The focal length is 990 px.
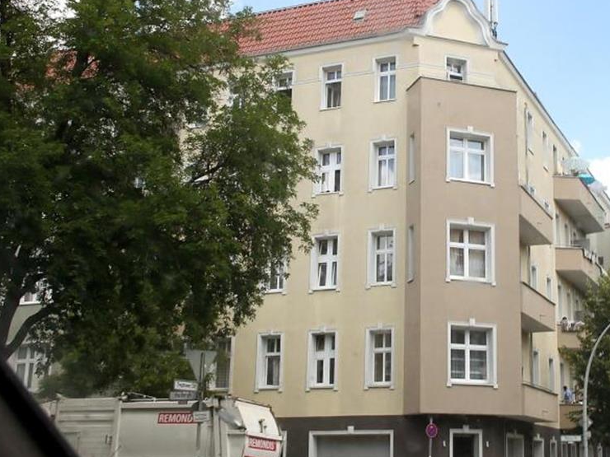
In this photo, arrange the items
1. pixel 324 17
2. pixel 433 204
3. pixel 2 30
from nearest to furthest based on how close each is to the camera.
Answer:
1. pixel 2 30
2. pixel 433 204
3. pixel 324 17

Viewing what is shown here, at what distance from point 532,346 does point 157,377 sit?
56.0 feet

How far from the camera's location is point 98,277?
15.5m

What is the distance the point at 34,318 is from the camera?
54.2 ft

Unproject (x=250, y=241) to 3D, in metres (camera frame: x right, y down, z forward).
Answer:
(-1.00, 0.24, 18.19)

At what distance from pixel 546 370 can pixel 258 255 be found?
24895 mm

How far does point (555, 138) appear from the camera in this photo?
44.1 metres

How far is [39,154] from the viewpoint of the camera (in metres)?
14.3

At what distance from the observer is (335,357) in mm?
32285

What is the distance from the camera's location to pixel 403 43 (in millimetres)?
33603

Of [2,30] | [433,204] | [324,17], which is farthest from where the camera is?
[324,17]

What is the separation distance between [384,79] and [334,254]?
630 cm

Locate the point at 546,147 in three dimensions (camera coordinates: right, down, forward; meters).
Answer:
(10.49, -3.51, 42.45)

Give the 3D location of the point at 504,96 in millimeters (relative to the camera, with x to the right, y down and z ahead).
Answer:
(6645, -4407, 32737)

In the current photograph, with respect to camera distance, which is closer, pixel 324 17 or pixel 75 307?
pixel 75 307

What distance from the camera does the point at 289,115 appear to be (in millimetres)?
18774

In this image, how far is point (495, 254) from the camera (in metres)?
31.2

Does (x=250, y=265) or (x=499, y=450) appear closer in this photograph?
(x=250, y=265)

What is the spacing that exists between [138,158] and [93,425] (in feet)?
33.7

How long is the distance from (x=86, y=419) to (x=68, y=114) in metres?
10.6

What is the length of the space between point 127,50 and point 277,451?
12243 mm

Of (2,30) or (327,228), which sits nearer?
(2,30)

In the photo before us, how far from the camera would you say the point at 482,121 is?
32.3m
